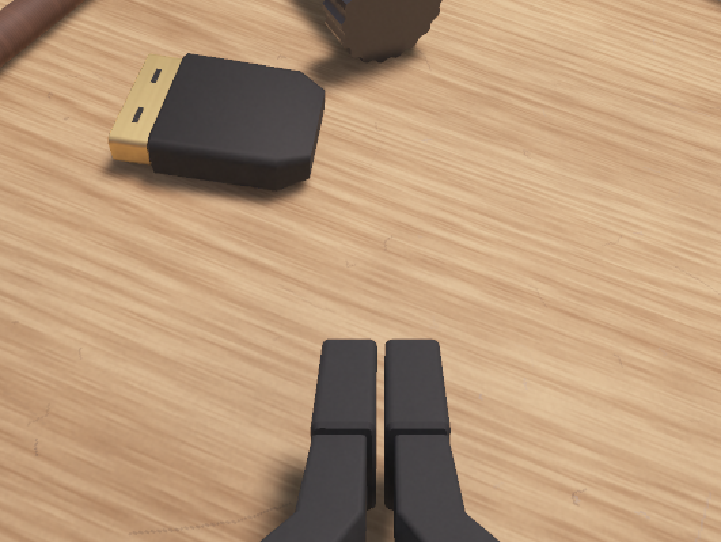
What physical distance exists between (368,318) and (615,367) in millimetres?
46

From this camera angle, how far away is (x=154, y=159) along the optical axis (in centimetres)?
12.8

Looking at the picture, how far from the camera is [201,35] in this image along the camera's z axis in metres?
0.159

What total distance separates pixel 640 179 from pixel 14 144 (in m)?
0.135

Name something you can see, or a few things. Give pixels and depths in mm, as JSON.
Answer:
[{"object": "pen", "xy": [37, 11], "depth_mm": 147}, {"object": "plug", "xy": [220, 121], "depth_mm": 130}]

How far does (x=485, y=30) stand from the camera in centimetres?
17.2

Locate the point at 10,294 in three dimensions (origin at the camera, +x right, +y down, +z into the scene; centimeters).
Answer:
(-6.0, 0.4, 11.5)

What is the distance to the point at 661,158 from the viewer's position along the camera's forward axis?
15.1cm

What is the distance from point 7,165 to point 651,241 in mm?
132

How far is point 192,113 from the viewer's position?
13.1cm

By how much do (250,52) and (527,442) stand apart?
0.109 metres

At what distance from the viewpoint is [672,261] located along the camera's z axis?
0.438 ft

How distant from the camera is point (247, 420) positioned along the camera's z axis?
0.107 meters

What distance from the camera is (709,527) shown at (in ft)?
0.339

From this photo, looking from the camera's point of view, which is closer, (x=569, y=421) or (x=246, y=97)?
(x=569, y=421)

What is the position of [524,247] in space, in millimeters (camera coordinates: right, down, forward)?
(34, -5, 132)
